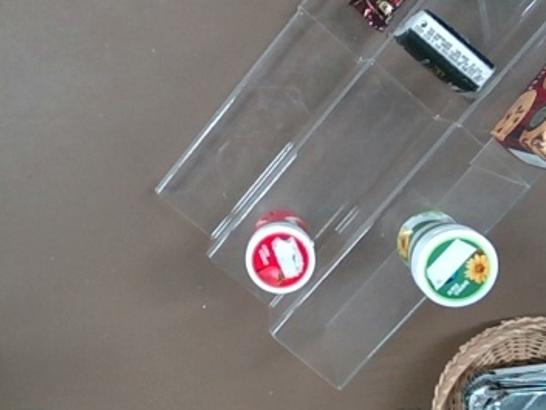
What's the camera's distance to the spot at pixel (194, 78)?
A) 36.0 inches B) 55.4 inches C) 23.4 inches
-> C
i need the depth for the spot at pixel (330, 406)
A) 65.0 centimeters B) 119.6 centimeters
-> A
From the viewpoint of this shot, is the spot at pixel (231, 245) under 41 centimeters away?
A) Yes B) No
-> B
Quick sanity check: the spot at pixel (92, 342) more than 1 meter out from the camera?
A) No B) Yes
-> A
